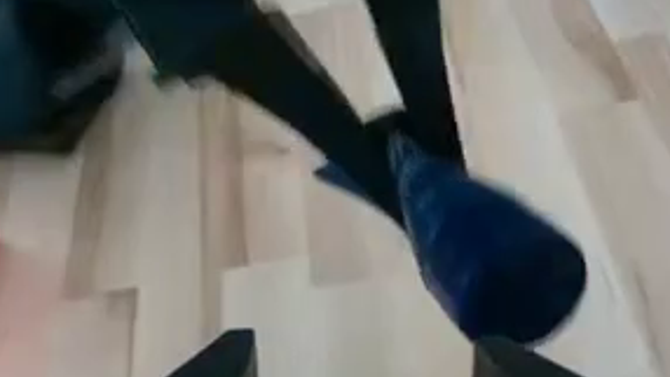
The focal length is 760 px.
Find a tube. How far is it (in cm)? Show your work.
Location: (490, 261)
Edges: (431, 294), (506, 193)
Apparent span = √((506 - 431)² + (294 - 193)²) = 126 px
Real span ≈ 2.5 cm
Distance from the camera = focal length · real span / apparent span = 760 · 2.5 / 126 = 15.1 cm
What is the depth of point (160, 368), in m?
0.35
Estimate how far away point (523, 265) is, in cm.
14.0
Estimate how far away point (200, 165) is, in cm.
42.4
